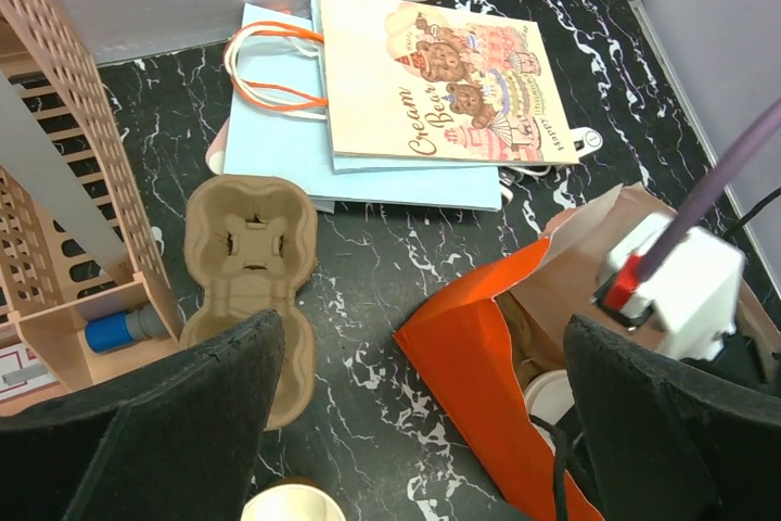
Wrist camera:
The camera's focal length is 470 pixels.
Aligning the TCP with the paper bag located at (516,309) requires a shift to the right.
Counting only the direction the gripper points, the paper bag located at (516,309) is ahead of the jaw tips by 181 millimetres.
